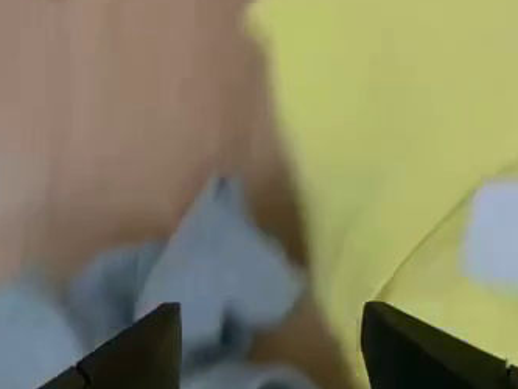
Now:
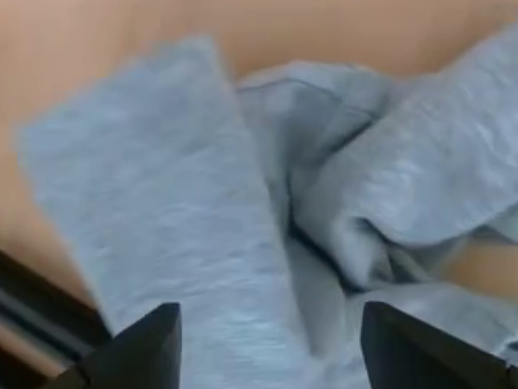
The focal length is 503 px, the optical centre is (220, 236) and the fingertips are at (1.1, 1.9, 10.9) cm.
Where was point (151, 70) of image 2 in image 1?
[14, 290]
